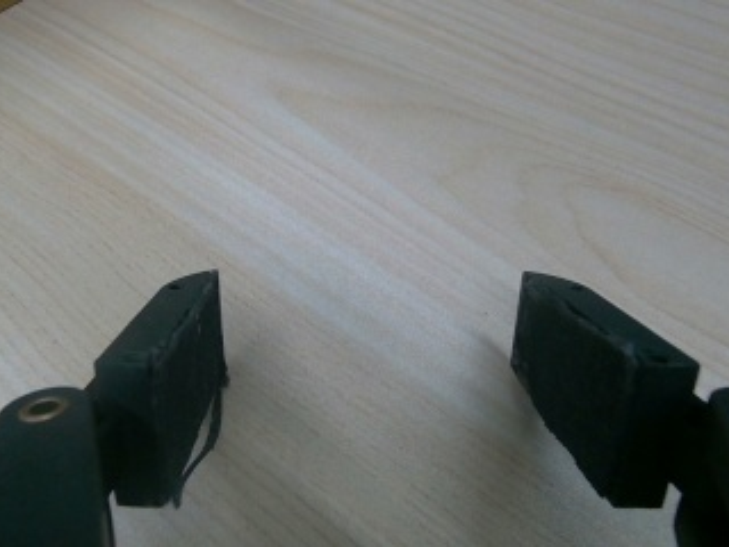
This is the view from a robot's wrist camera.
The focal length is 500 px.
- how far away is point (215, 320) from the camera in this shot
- 8.4 cm
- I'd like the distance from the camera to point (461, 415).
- 10.4 cm
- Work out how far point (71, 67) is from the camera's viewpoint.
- 15.2 cm
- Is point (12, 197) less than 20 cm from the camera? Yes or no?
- yes
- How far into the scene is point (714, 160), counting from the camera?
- 14.6 cm
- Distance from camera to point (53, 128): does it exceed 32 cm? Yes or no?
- no
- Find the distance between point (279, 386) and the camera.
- 10.4 cm
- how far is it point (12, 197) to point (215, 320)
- 8.5 cm
